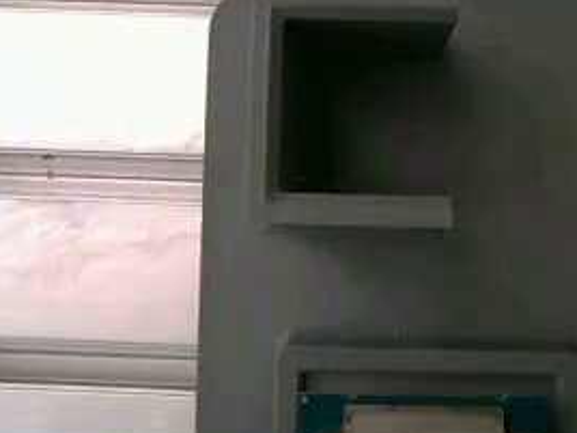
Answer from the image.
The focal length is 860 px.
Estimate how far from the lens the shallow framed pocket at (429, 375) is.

Approximately 16.1 cm

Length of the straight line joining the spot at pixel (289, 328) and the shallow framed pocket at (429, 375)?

Approximately 3.0 cm

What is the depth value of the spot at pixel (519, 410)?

Approximately 15.9 cm

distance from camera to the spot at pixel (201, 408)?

Approximately 17.7 cm

